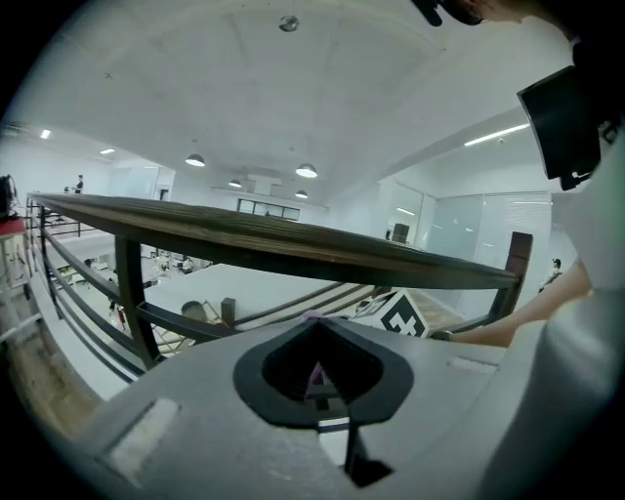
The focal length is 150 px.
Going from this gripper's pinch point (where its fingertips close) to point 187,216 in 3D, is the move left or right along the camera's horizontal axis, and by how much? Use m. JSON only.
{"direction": "left", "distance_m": 0.181}

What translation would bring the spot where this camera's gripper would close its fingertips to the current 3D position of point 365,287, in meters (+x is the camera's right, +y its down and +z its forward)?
(0.685, 0.501, 1.763)

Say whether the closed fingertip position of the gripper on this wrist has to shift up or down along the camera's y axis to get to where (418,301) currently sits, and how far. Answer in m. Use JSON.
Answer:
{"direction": "down", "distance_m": 1.078}

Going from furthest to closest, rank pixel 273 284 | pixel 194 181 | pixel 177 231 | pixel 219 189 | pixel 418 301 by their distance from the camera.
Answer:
pixel 219 189, pixel 194 181, pixel 418 301, pixel 273 284, pixel 177 231

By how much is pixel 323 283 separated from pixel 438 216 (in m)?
3.278

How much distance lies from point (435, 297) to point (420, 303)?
58.4 centimetres

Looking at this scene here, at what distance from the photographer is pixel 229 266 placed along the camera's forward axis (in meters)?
1.663

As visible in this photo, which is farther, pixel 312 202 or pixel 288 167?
pixel 312 202

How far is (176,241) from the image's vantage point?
17.2 centimetres

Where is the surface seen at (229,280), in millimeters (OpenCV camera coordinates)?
(-1062, 436, 1684)

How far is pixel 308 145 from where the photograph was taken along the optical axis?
3.964 meters

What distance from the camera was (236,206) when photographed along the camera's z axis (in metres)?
7.123

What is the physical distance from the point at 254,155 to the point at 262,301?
547.8cm

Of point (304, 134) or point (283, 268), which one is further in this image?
point (304, 134)

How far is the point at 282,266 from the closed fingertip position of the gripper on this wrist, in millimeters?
107

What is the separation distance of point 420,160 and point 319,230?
86.10 inches

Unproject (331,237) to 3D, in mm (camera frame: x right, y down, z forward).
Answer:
(24, -11, 195)

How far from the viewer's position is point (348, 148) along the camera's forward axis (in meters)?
3.778

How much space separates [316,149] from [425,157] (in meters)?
3.583

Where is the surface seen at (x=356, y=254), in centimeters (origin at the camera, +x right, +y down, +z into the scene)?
(6.1, 1.2, 20.3)

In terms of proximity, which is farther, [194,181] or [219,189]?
[219,189]

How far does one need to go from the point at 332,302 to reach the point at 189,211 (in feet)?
6.203

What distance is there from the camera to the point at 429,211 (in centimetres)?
299.9

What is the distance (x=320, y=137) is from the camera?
3.511 m

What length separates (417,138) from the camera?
133.5cm

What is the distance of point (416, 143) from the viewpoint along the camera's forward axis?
1360 mm

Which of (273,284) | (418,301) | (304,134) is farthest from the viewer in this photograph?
(304,134)
